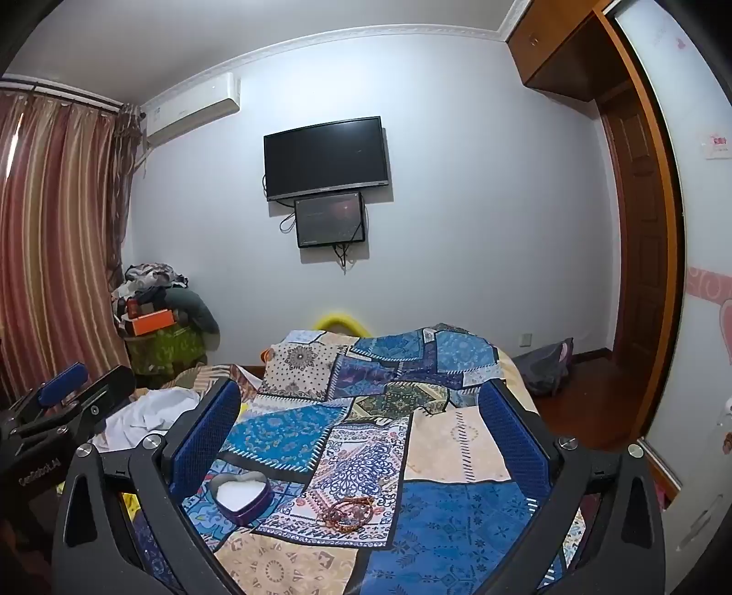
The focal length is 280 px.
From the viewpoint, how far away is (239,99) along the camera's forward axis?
4.876ft

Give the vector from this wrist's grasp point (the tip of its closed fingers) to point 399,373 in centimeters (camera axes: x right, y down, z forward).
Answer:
(13.2, 18.4, 73.9)

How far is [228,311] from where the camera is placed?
1813mm

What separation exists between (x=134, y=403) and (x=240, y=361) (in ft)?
3.615

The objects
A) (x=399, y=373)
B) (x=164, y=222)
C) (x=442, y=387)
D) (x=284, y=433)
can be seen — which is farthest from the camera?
(x=164, y=222)

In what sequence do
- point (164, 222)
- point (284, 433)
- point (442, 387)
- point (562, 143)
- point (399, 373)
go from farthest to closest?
point (164, 222) > point (562, 143) > point (399, 373) > point (442, 387) > point (284, 433)

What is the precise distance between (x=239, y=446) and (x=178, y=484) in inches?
19.27

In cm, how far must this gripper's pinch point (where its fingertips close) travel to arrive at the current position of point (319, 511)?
29.5

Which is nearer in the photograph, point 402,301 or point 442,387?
point 442,387

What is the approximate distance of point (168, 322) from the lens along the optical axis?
4.757 feet

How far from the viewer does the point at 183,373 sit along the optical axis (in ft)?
4.049

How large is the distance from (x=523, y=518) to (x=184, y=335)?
193.9cm

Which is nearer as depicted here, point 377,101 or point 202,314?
point 377,101

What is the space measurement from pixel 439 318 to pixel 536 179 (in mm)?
1133

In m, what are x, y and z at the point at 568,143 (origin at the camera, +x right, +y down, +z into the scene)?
(1.484, -1.118, 1.324)

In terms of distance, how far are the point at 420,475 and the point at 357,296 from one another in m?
1.385

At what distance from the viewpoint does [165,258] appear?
1.787m

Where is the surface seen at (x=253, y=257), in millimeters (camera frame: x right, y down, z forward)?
(-665, -290, 1720)

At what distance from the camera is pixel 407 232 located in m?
1.592

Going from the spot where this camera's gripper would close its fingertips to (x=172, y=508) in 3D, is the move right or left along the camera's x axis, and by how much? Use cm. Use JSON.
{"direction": "left", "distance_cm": 4.9}

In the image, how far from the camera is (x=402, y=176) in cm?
152.7

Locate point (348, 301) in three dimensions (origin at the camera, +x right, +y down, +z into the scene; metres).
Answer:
(-0.051, -0.007, 1.717)

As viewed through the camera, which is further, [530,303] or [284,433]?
[530,303]

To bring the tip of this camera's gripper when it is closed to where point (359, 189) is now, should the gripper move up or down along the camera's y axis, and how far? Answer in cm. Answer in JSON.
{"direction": "up", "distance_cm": 69.3}

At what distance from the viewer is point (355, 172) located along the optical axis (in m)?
1.485

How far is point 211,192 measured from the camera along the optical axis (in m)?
1.658

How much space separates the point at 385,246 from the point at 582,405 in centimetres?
156.4
